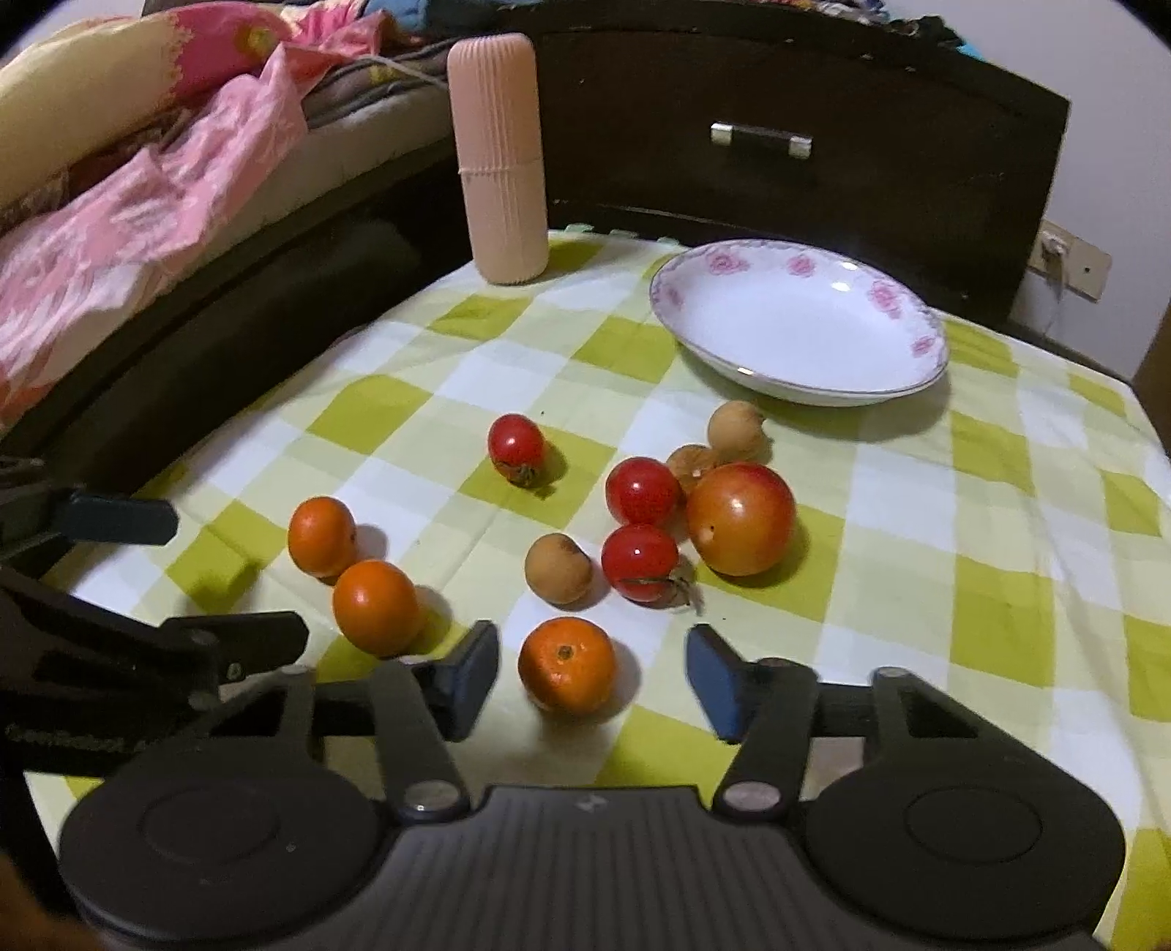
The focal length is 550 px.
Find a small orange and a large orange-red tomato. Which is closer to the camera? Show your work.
Small orange: pixel (568, 664), depth ≈ 16.5 cm
Large orange-red tomato: pixel (741, 518), depth ≈ 19.1 cm
Comparison: 16.5 < 19.1
Closer to the camera: small orange
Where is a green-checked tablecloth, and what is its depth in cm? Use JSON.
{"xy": [915, 527], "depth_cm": 21.8}
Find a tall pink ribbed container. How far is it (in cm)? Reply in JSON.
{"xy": [502, 158], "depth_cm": 30.7}
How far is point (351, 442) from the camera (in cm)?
26.8
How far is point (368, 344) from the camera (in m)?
0.33
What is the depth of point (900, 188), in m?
0.37
